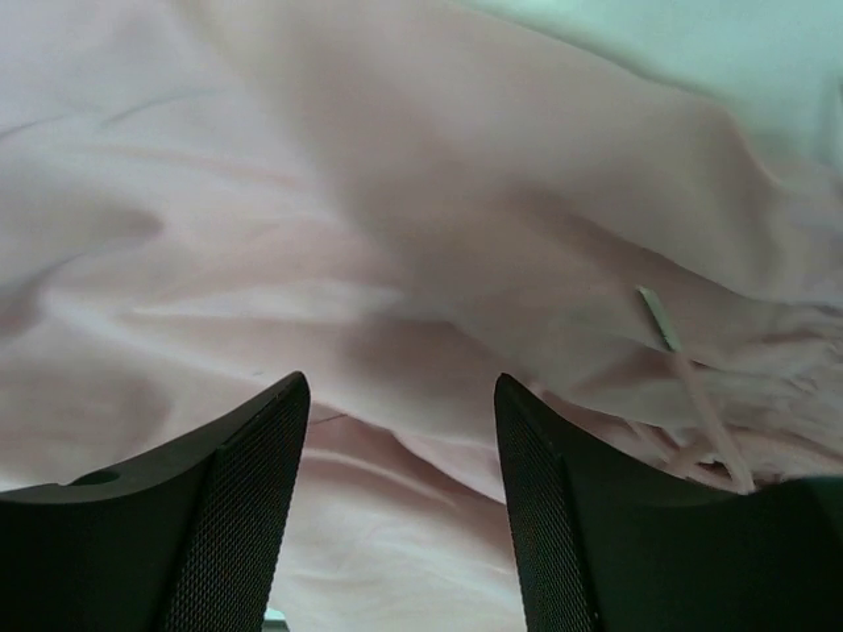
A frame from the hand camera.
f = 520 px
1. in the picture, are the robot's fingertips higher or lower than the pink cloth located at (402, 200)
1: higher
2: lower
2
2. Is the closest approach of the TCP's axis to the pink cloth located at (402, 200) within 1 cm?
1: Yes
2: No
2
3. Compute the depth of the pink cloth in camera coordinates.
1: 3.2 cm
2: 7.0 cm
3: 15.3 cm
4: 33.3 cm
3
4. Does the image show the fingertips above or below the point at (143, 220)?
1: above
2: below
2
